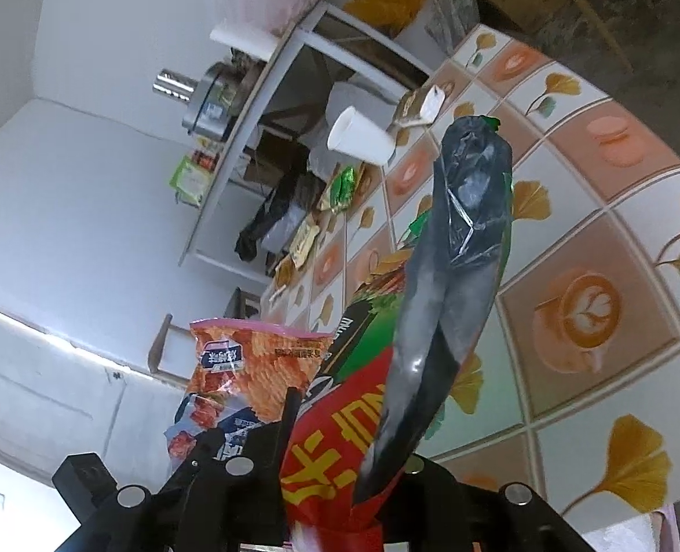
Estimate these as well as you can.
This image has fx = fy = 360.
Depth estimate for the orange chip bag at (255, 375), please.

It's roughly 30.1 centimetres from the lens.

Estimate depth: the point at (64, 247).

It's 171.8 centimetres away.

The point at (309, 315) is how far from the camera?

It's about 53.9 centimetres away.

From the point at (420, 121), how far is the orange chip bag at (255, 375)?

That's roughly 38.1 centimetres.

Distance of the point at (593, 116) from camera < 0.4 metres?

yes

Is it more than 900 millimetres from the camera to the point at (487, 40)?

no

